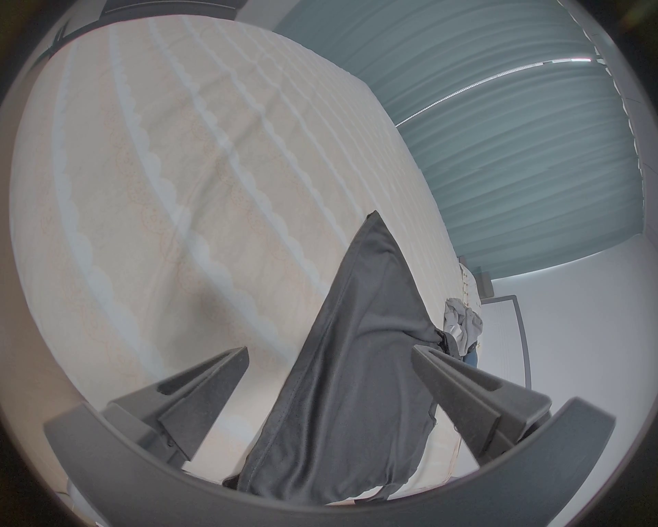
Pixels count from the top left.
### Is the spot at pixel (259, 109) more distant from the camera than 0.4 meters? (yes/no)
No

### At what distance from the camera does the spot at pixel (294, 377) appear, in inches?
Maybe 5.6 inches.

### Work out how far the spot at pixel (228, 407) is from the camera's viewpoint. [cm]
10.0 centimeters from the camera.

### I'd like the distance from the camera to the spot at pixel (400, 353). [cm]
That's 28.2 centimeters.

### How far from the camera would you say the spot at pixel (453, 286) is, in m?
Somewhere near 0.824 meters.

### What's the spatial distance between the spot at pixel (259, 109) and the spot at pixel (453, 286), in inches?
I'd say 41.3 inches.

